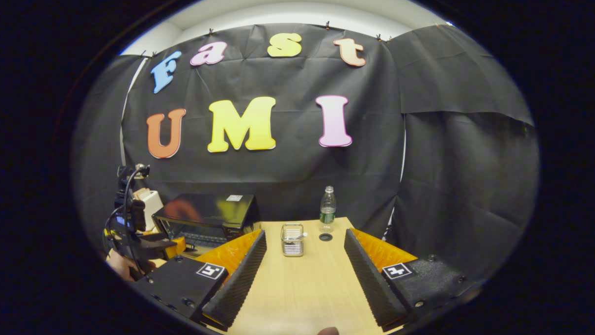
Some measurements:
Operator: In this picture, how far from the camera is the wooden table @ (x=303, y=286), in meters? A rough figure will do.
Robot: 0.33
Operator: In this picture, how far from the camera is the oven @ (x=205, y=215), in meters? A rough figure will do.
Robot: 0.41
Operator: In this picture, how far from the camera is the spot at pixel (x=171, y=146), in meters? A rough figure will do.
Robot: 0.65
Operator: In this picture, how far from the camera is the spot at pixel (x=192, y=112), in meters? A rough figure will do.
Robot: 0.65
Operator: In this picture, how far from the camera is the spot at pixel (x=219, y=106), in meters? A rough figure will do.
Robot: 0.69
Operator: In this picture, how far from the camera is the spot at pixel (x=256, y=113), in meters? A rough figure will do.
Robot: 0.72
